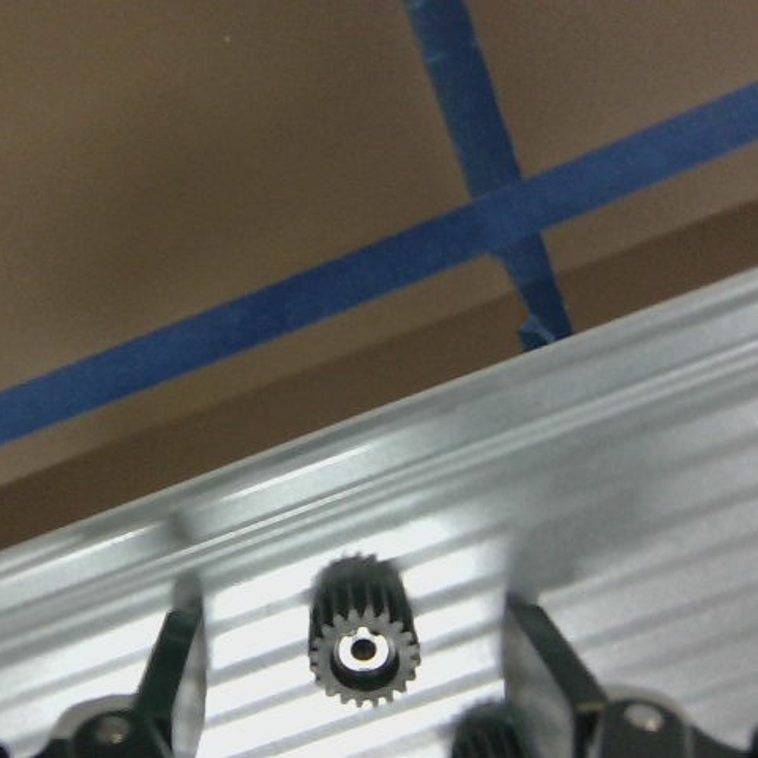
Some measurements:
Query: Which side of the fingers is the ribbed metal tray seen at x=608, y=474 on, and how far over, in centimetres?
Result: 4.8 to the right
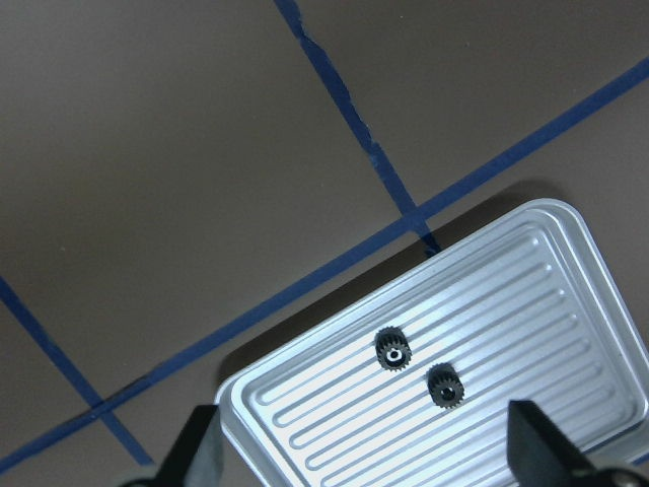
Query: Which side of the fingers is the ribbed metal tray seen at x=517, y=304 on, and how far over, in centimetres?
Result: 10.8 to the right
